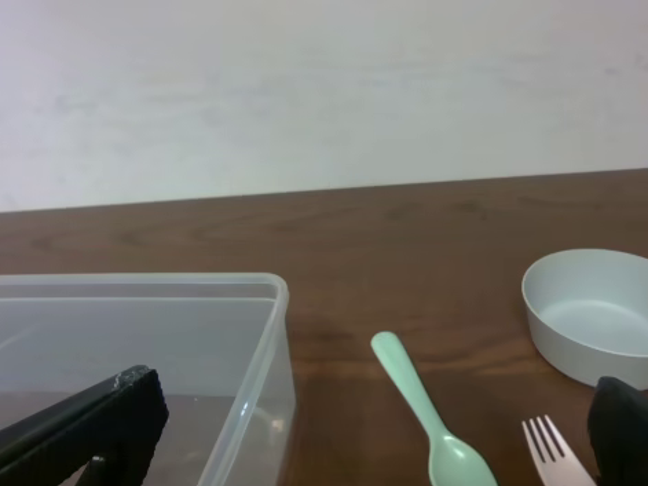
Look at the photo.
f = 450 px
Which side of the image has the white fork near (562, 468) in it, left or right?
Right
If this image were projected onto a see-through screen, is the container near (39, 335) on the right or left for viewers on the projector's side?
Left
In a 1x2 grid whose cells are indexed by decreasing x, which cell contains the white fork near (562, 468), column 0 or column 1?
Column 0
